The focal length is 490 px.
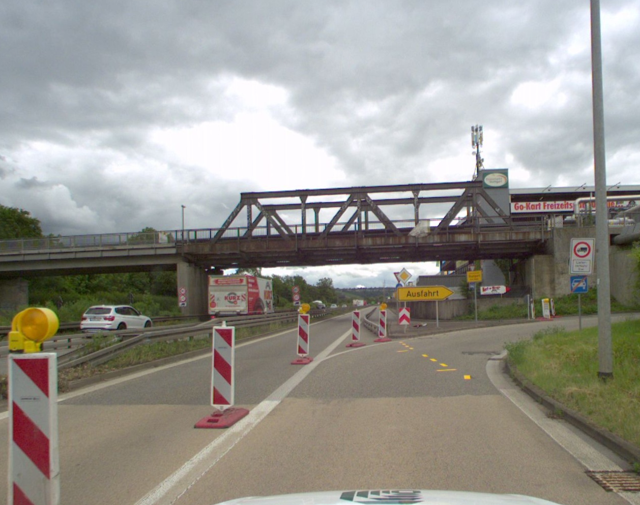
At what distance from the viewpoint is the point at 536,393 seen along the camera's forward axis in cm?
715

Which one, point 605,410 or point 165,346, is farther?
point 165,346

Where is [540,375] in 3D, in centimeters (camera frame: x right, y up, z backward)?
(391, -213, -818)

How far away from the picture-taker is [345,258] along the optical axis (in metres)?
43.8

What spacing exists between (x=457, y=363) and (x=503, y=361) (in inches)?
45.8

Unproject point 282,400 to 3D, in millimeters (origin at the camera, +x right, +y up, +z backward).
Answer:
(-561, -2342, -7782)

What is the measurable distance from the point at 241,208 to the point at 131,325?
20773 millimetres

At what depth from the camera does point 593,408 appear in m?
5.71

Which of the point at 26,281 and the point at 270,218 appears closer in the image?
the point at 270,218

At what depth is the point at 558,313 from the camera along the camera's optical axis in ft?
107

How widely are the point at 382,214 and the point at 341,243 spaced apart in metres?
4.81

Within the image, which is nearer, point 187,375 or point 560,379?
point 560,379

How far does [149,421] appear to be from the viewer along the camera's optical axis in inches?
266

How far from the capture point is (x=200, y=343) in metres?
16.4

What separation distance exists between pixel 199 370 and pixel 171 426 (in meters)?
5.38

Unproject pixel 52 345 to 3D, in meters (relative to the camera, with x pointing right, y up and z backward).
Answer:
(-11.35, -4.03, -22.34)

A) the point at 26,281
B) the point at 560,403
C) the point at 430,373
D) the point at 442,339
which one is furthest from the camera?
the point at 26,281

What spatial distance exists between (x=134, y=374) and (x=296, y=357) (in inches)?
175

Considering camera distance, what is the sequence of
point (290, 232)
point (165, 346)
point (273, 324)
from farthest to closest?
point (290, 232)
point (273, 324)
point (165, 346)

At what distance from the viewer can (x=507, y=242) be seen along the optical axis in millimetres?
39865

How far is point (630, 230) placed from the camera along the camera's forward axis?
34.6m

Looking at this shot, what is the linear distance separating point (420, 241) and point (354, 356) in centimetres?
2731

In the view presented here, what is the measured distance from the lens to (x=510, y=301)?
3784 cm
